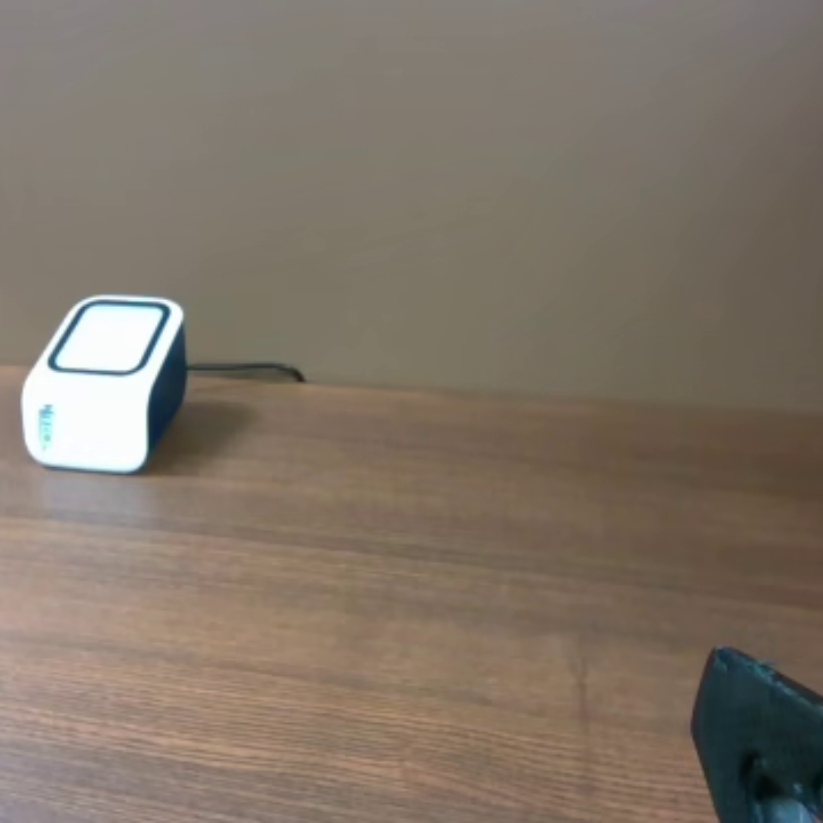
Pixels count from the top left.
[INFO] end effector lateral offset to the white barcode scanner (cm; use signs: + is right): -15.5
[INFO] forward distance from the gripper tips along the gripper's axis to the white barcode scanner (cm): 38.3
